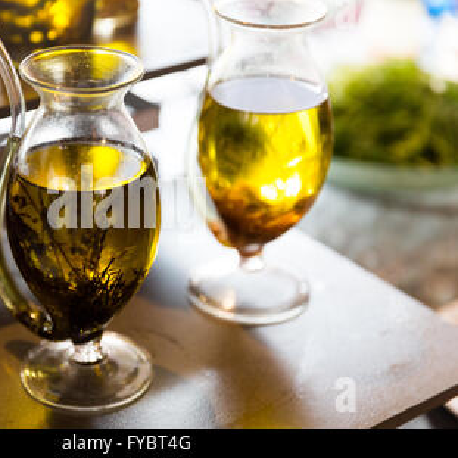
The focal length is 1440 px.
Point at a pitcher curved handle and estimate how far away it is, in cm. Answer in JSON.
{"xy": [2, 189], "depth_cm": 65.2}
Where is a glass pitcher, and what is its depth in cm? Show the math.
Location: (74, 223)
Edge pixels: (65, 46), (83, 411)
Apparent span = sqrt((83 - 65)**2 + (411 - 46)**2) = 365 px
True span ~ 16.1 cm
Depth = focal length * true span / apparent span = 1440 * 16.1 / 365 = 63.5 cm
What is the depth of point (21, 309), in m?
0.68
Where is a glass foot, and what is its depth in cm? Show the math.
Location: (87, 376)
Edge pixels: (21, 377), (150, 373)
Apparent span = sqrt((150 - 21)**2 + (377 - 373)**2) = 129 px
True span ~ 6.2 cm
Depth = focal length * true span / apparent span = 1440 * 6.2 / 129 = 69.2 cm
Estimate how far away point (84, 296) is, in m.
0.64
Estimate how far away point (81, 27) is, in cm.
74.9
